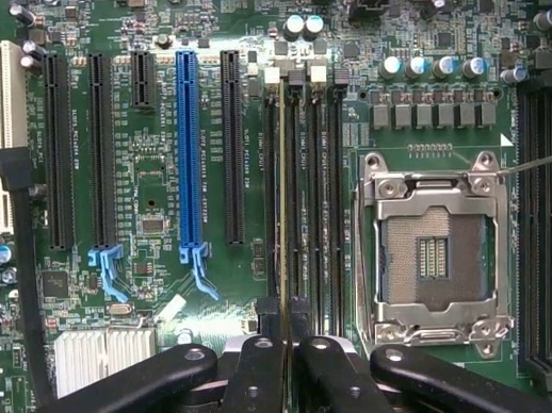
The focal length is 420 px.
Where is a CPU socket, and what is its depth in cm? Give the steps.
Position in the image: (439, 221)
Endpoints: (433, 171), (440, 344)
Apparent size = √((440 - 433)² + (344 - 171)²) = 173 px
Physical size ≈ 8.4 cm
Depth = focal length × physical size / apparent size = 420 × 8.4 / 173 = 20.4 cm
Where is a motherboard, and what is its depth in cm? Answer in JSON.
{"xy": [263, 129], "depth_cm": 20.1}
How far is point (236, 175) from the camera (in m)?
0.199
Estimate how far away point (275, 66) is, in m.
0.200
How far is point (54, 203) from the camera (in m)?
0.196
